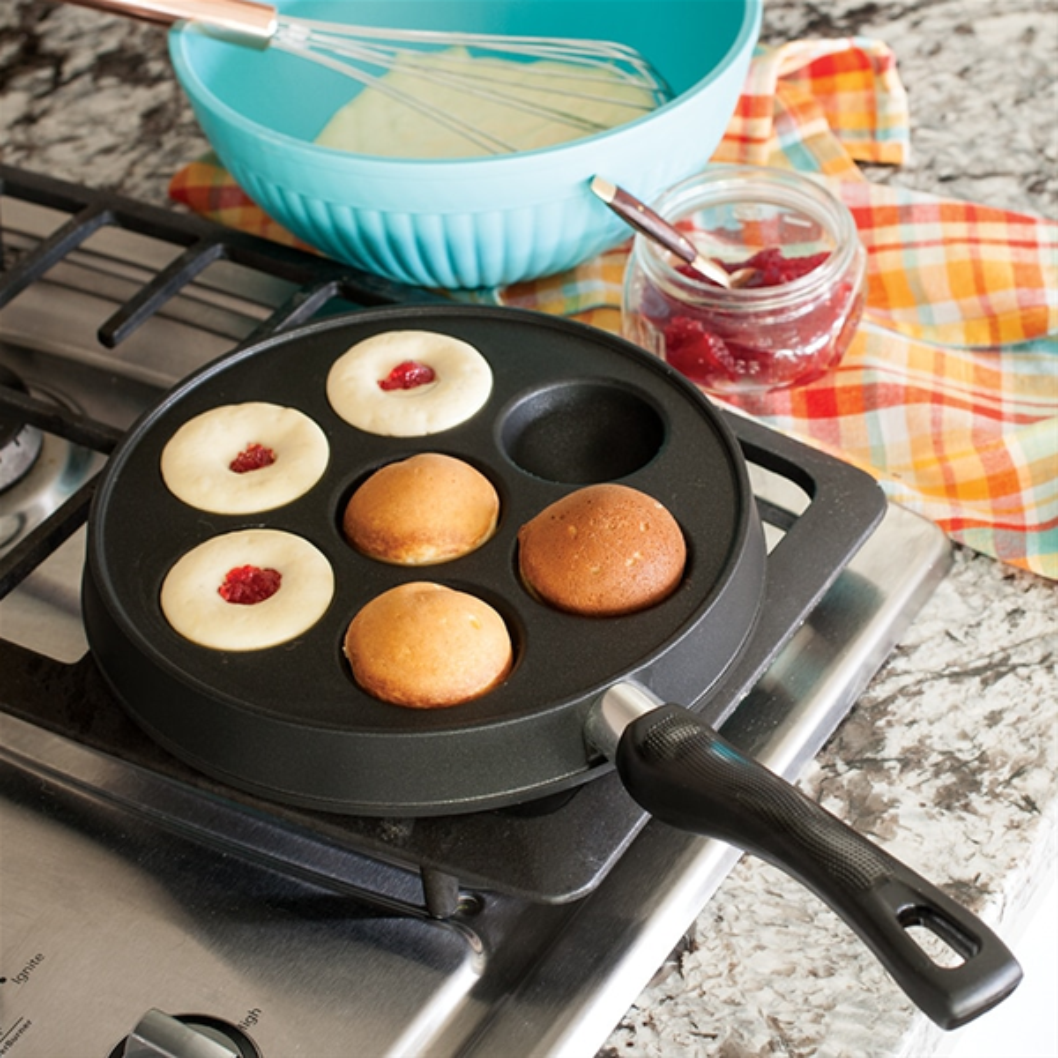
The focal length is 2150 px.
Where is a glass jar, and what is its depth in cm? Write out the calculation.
Position in the image: (774, 293)
Opposite edges: (630, 339), (854, 228)
Apparent span = sqrt((854 - 630)^2 + (339 - 228)^2) = 250 px
Physical span: about 10.4 cm
Depth = focal length * physical span / apparent span = 2150 * 10.4 / 250 = 89.4 cm
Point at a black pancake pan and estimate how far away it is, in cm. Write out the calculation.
Position in the image: (556, 667)
Opposite edges: (119, 448), (1014, 963)
Apparent span = sqrt((1014 - 119)^2 + (963 - 448)^2) = 1033 px
Physical span: about 34.1 cm
Depth = focal length * physical span / apparent span = 2150 * 34.1 / 1033 = 71.0 cm
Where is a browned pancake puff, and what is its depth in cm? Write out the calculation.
Position in the image: (602, 552)
Opposite edges: (519, 556), (686, 549)
Apparent span = sqrt((686 - 519)^2 + (556 - 549)^2) = 167 px
Physical span: about 5.7 cm
Depth = focal length * physical span / apparent span = 2150 * 5.7 / 167 = 73.4 cm
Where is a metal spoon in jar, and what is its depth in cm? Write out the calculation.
Position in the image: (667, 235)
Opposite edges: (591, 182), (741, 286)
Apparent span = sqrt((741 - 591)^2 + (286 - 182)^2) = 183 px
Physical span: about 7.4 cm
Depth = focal length * physical span / apparent span = 2150 * 7.4 / 183 = 86.9 cm
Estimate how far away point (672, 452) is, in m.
0.776
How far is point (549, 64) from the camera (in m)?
0.979
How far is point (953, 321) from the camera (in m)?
0.938
